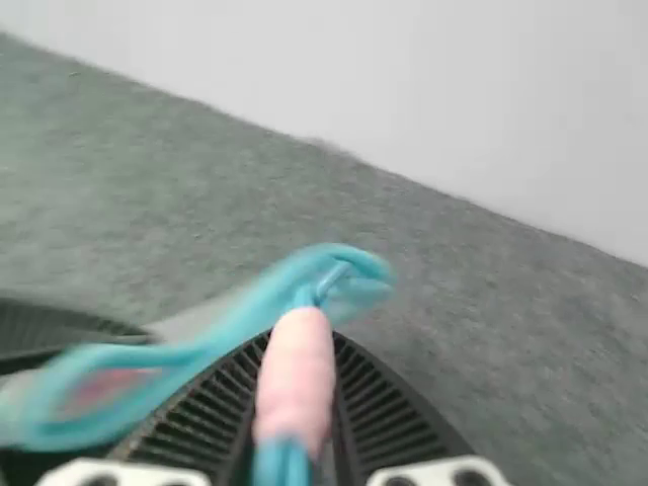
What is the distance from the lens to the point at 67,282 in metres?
0.355

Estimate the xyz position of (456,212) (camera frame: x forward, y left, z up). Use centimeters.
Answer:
(48.0, -12.8, 3.3)

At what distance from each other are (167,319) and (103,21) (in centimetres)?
37.9

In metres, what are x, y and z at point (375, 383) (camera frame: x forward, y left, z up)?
(0.103, -0.009, -0.032)

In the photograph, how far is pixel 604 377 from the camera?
0.371 metres

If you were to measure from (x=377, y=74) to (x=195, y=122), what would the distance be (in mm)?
211

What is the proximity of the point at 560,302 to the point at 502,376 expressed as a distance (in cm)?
10.7

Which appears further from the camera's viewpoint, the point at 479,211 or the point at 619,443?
the point at 479,211

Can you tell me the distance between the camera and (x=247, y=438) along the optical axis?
0.299ft

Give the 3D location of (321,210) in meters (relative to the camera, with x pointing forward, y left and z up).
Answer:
(0.452, 0.013, 0.033)

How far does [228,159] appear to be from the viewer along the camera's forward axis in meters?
0.483

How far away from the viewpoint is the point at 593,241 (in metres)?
0.481

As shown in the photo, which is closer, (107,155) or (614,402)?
(614,402)

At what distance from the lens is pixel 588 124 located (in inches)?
16.14

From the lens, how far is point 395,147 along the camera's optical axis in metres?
0.498

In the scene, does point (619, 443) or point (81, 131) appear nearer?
point (619, 443)

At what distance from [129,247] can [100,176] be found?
3.84 inches

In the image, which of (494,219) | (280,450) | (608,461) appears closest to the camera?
(280,450)

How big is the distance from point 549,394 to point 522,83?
26.4 centimetres

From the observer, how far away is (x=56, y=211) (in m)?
0.401

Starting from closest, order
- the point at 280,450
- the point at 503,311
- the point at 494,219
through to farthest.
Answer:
1. the point at 280,450
2. the point at 503,311
3. the point at 494,219

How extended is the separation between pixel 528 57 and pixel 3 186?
47.6 centimetres

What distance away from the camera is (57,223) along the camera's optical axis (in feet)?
1.288
